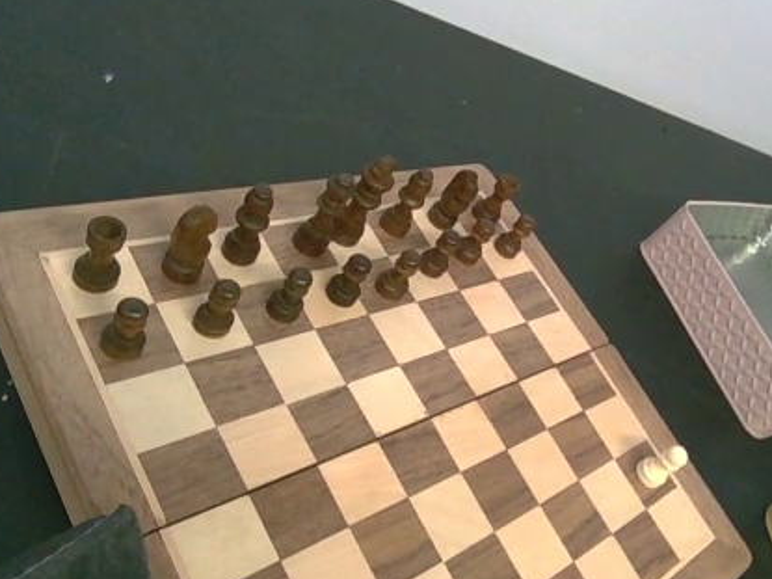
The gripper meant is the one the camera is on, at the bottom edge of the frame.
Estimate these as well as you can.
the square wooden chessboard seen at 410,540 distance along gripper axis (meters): 0.15
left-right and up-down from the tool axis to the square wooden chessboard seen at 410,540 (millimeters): 32 left, then 142 down
